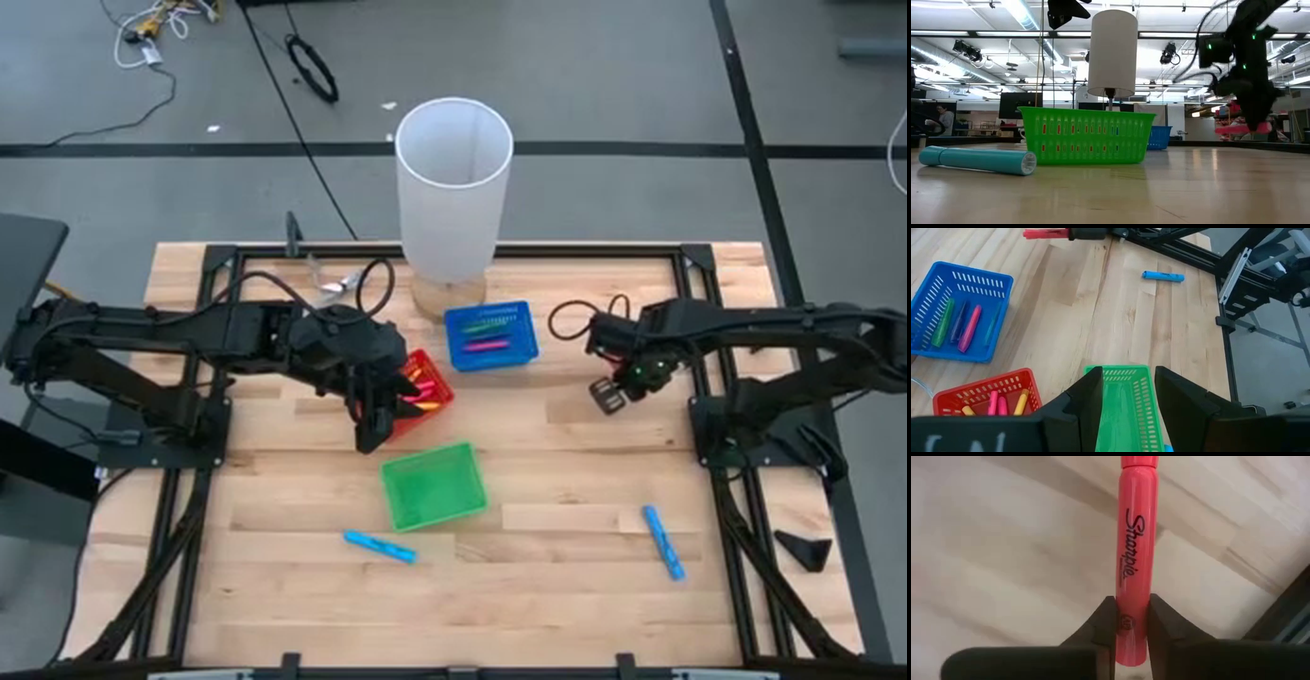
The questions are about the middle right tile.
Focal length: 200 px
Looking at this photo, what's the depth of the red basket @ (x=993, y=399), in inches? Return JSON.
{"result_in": 11.0}
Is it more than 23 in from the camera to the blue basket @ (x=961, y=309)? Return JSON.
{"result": false}
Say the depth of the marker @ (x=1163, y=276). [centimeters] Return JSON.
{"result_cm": 52.3}
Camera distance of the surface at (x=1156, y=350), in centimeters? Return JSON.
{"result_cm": 43.5}
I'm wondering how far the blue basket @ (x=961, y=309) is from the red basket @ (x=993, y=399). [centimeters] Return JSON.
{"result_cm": 17.3}
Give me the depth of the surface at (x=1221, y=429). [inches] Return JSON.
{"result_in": 2.1}
